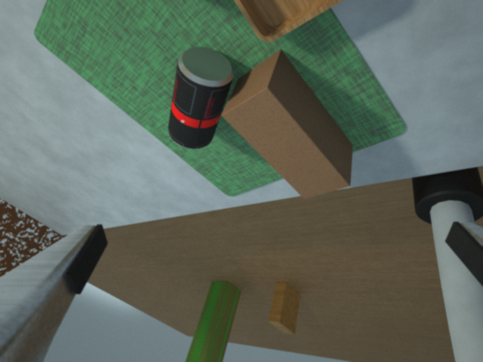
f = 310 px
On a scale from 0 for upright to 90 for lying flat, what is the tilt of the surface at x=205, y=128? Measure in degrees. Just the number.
47

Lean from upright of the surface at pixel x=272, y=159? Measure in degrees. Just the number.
90

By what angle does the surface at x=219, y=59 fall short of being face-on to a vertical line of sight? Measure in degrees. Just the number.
90

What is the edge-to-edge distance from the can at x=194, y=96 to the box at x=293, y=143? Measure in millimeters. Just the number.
4

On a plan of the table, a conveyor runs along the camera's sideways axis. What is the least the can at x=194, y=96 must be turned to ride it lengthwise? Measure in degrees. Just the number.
73

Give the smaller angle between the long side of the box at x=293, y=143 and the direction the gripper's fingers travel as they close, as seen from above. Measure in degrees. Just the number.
48

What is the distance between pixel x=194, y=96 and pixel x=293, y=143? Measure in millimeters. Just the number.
126

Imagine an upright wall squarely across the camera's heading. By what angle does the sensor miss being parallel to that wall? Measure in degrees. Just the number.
37

